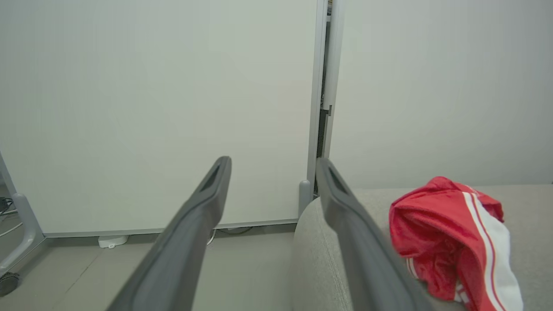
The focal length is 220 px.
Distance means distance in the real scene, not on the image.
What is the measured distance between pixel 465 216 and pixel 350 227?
0.243 metres

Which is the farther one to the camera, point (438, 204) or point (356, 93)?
point (356, 93)

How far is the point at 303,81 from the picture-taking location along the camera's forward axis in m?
0.640

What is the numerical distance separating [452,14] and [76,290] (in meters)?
1.393

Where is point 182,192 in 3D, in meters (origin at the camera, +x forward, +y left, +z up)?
(0.725, 0.317, -0.123)

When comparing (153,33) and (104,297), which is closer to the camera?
(153,33)

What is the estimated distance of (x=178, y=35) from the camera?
0.557 meters

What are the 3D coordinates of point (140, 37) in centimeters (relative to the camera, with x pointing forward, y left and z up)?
(54.7, 35.7, 31.0)

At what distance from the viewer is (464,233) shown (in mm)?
209

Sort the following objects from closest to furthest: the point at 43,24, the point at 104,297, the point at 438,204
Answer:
1. the point at 438,204
2. the point at 43,24
3. the point at 104,297

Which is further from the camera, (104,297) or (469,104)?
(469,104)

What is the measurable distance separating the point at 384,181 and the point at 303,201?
0.313m

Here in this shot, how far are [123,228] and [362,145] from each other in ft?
2.907

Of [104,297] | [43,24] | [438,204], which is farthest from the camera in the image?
[104,297]

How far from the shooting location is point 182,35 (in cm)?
55.8

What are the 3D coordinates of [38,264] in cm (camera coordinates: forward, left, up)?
(69.3, 82.5, -37.7)

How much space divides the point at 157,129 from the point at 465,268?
72.4cm

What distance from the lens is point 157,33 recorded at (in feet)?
1.803

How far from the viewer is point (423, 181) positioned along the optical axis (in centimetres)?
82.5

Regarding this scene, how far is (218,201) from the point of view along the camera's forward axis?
8.5 cm

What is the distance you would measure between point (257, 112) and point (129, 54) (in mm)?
374

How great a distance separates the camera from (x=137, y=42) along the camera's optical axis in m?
0.551

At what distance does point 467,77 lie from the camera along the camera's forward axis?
684 millimetres
